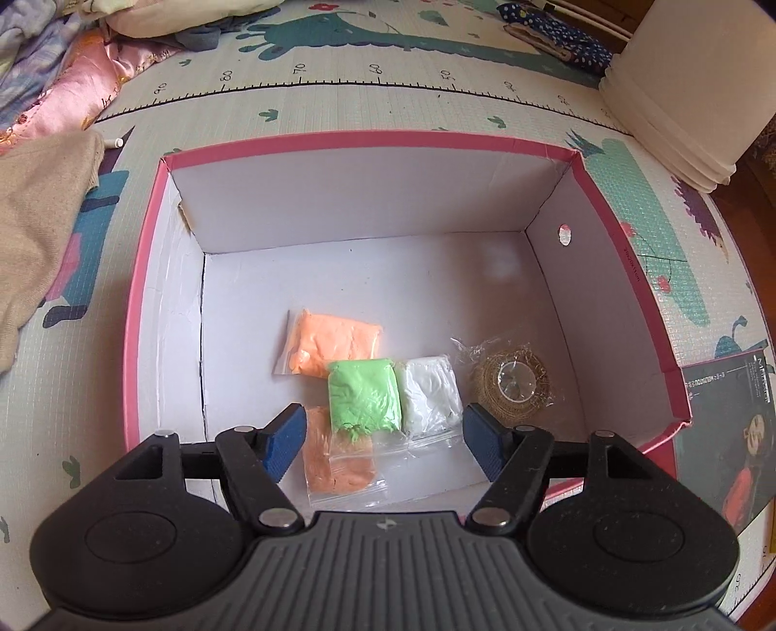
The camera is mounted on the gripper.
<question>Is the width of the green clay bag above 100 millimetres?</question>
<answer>no</answer>
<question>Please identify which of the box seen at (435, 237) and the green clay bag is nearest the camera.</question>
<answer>the green clay bag</answer>
